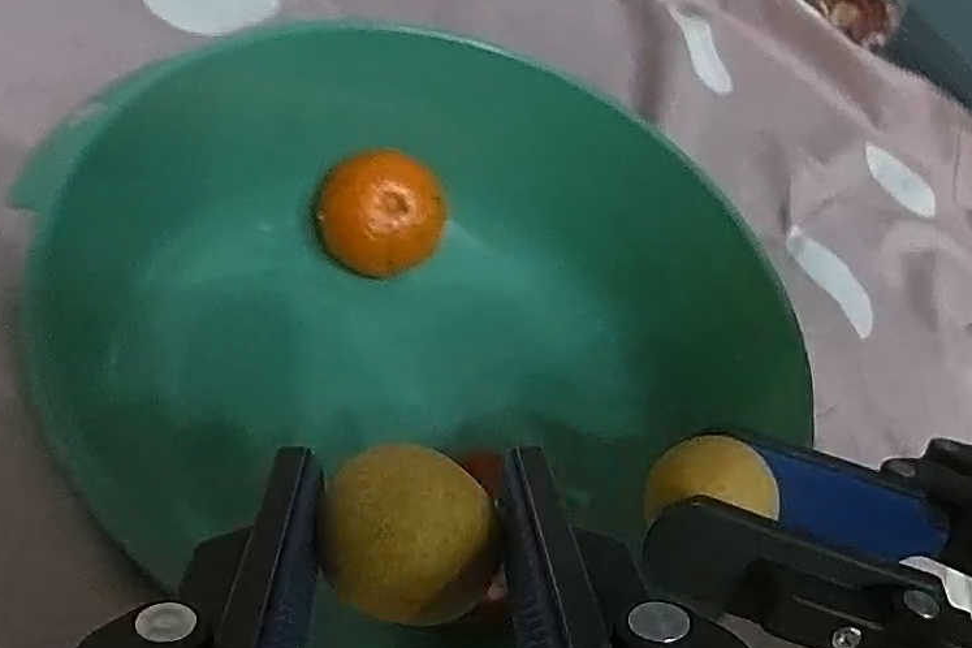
**Question:** If a marble started at the green bowl located at <186, 312> and rolled straight toward the left edge of the photo, would it cross the photo's centre line?
[A] yes
[B] no
**Answer:** B

**Question:** To focus on the brown-yellow round fruit located at <407, 534> instead of the orange located at <381, 211>, should a photographer set the lens farther or nearer?
[A] nearer
[B] farther
**Answer:** A

